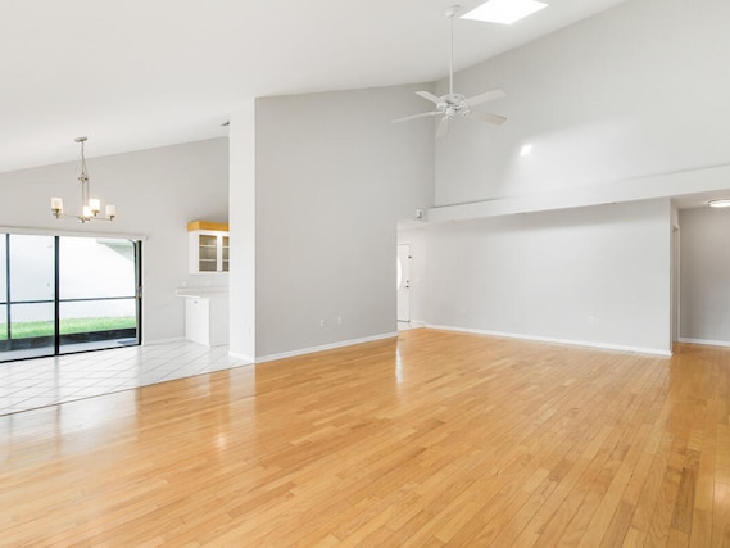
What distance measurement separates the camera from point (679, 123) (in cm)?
554

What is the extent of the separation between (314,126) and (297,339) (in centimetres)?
328

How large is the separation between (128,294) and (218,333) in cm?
181

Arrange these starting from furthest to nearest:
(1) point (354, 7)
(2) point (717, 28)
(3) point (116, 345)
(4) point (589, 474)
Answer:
(3) point (116, 345) > (2) point (717, 28) > (1) point (354, 7) > (4) point (589, 474)

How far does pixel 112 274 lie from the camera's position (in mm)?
6700

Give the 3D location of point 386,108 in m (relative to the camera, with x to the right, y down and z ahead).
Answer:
(0.39, -3.00, 7.18)

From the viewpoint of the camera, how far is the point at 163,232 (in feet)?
23.1

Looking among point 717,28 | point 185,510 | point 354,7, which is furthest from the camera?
point 717,28

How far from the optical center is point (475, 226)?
811 centimetres

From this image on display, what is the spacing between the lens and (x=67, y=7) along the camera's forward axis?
7.24 feet

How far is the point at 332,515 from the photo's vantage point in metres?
2.07

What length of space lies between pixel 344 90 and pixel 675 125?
4.78 metres

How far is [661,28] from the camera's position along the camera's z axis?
18.7 ft

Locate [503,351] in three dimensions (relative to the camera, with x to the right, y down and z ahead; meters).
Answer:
(2.17, 1.21, 6.28)

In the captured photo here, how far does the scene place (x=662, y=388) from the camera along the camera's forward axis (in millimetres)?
4342

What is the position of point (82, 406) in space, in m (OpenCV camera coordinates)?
(-2.69, 1.26, 3.68)

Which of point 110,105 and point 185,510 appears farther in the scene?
point 110,105

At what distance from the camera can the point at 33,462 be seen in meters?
2.58

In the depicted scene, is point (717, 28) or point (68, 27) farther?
point (717, 28)

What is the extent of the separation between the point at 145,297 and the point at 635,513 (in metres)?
7.13

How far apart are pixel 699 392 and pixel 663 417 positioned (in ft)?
3.80

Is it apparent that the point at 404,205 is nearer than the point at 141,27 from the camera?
No

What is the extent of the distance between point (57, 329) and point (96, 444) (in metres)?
4.20
